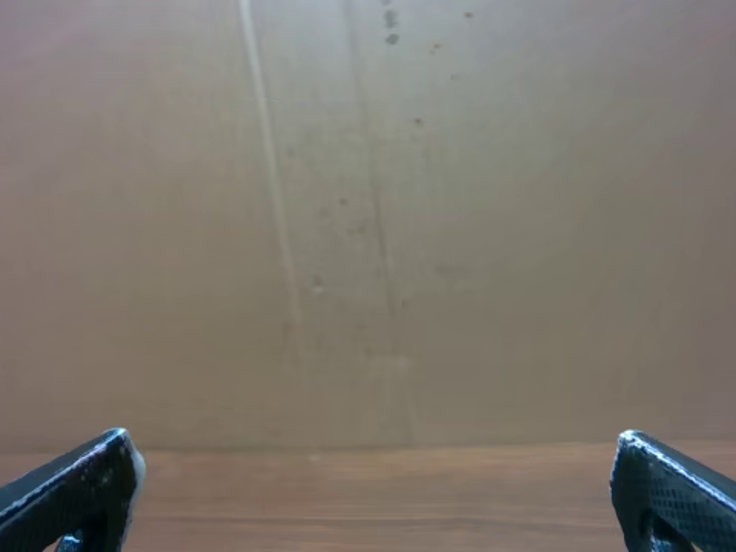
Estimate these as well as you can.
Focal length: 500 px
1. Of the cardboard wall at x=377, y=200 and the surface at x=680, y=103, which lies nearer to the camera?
surface at x=680, y=103
